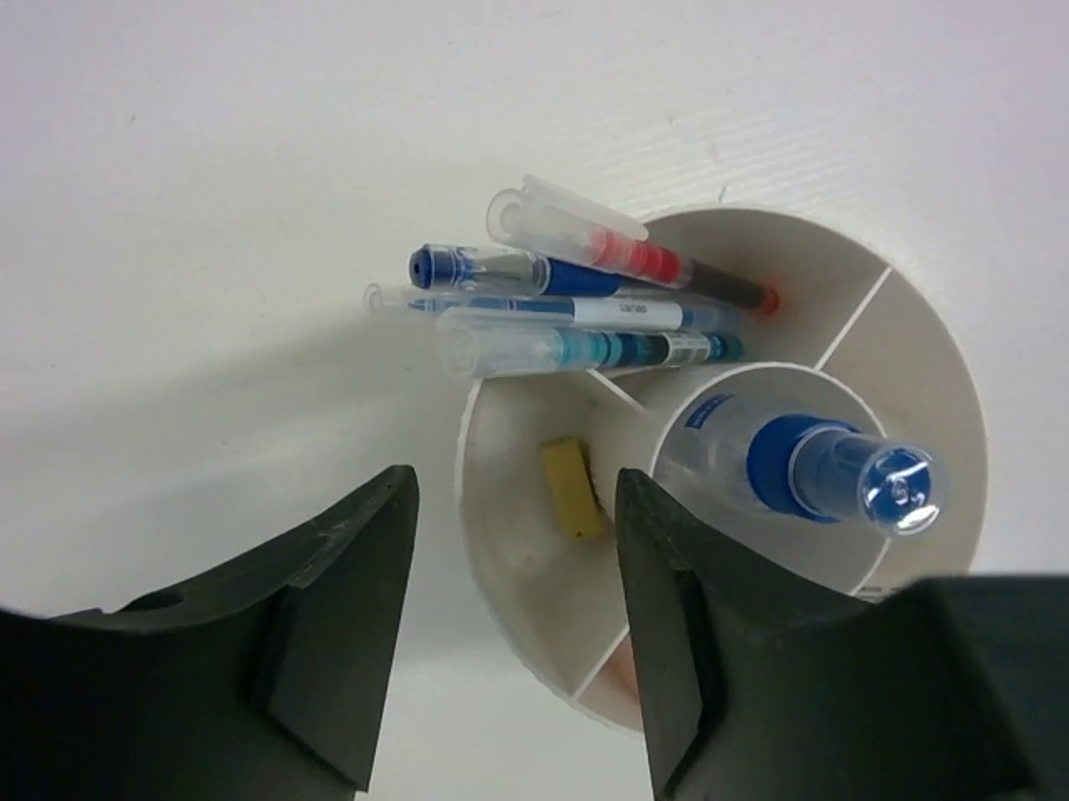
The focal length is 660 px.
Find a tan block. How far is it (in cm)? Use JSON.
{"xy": [572, 488], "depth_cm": 20.8}
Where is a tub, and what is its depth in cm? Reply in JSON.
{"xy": [936, 334], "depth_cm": 17.3}
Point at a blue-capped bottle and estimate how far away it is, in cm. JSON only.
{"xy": [819, 468], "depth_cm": 12.5}
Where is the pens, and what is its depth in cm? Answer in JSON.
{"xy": [568, 317], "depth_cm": 15.1}
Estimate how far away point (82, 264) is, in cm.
24.2
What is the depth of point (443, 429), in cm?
25.5
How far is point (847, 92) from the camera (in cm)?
26.2
